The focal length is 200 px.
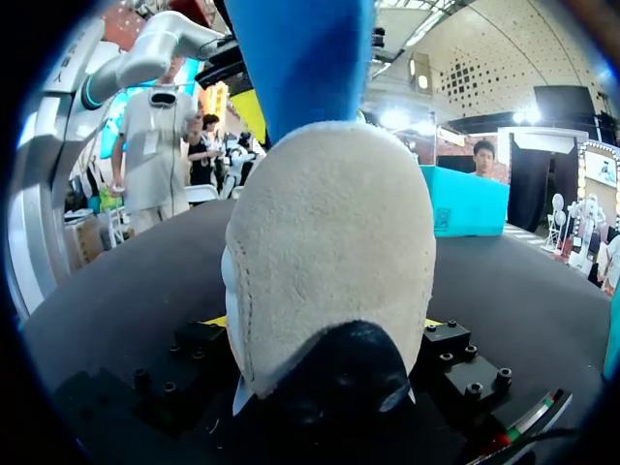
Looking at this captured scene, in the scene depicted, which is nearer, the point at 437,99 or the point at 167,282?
the point at 167,282

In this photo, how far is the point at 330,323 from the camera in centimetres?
5.1

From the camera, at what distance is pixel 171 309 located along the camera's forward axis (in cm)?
14.1

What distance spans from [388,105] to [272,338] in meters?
6.77

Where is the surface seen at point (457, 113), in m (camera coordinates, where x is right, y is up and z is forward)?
(4.307, 3.996, 4.577)

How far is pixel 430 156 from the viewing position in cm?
506.7

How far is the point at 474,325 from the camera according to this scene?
0.13m

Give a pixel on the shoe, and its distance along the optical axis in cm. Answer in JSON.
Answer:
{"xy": [329, 251], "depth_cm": 5.1}

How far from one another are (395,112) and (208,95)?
5293 millimetres

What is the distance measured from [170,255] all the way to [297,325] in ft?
1.00

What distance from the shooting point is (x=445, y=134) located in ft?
15.88

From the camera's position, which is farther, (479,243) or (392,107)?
(392,107)

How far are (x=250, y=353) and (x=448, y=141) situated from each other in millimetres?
6843

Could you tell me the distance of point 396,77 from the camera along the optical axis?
463.3 cm

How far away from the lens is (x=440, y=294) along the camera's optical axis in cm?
18.2

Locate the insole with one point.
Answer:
(301, 57)

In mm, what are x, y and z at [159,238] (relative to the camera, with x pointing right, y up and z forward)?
(-336, -1, 318)

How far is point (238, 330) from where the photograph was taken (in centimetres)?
5.3

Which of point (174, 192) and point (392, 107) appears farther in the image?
point (392, 107)
